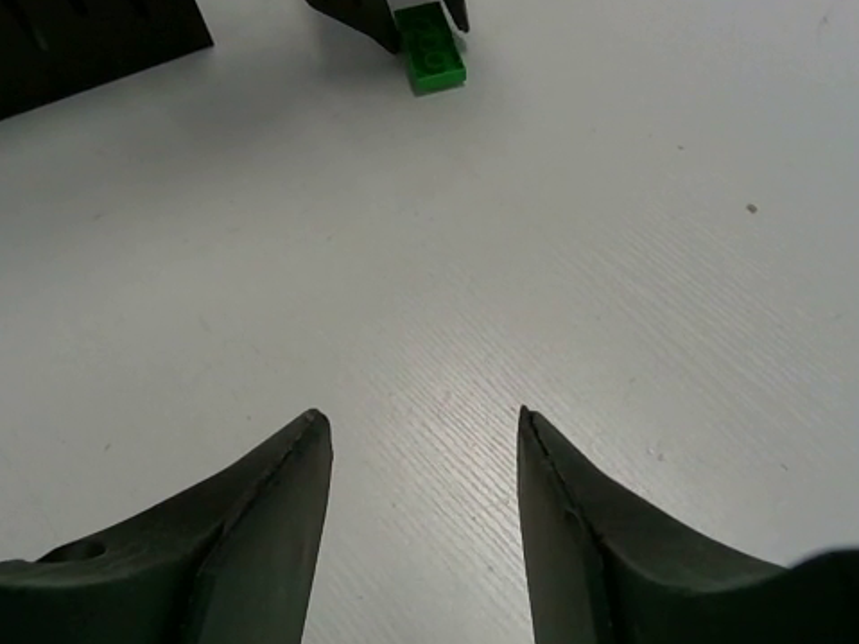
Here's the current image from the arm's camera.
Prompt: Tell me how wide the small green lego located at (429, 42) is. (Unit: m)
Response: 0.032 m.

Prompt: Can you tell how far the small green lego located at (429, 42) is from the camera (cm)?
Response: 44.2 cm.

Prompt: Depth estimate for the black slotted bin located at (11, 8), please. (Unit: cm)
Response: 39.0 cm.

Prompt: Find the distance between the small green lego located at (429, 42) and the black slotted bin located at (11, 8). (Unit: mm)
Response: 239 mm.

